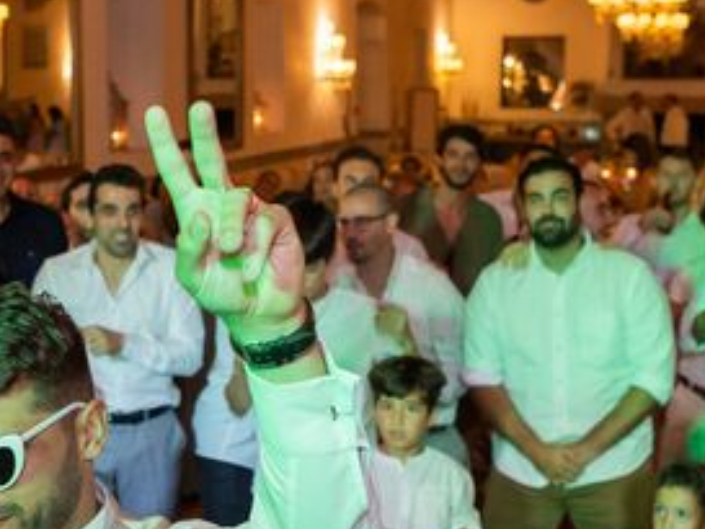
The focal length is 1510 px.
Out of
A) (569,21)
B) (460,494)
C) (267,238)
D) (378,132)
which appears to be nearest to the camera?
(267,238)

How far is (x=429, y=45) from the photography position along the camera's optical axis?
2577cm

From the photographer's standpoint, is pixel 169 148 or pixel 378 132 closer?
pixel 169 148

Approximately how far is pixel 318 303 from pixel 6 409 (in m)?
2.80

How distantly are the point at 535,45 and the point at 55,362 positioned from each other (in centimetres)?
2699

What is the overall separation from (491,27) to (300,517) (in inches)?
1072

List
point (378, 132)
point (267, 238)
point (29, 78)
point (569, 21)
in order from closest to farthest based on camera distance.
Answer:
point (267, 238)
point (29, 78)
point (378, 132)
point (569, 21)

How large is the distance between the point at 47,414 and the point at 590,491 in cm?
308

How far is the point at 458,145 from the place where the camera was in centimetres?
717

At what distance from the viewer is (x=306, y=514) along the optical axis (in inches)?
57.8

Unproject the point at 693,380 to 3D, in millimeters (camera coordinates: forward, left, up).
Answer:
(5767, -1292, -444)

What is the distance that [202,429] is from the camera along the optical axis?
4.53m

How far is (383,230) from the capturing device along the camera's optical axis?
488 cm

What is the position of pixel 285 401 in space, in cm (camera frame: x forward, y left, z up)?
(145, 6, -13)

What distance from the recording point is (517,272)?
4.54 m

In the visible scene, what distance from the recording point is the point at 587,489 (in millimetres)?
4498

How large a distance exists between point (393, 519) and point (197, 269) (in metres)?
2.44

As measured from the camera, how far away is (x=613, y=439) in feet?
14.5

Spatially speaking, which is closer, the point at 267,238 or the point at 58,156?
the point at 267,238

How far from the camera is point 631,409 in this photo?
4.42 m

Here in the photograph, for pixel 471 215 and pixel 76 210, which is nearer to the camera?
pixel 76 210

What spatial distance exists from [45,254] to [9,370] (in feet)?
12.6

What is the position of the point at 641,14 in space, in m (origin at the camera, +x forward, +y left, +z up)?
(13.48, -2.51, 2.16)
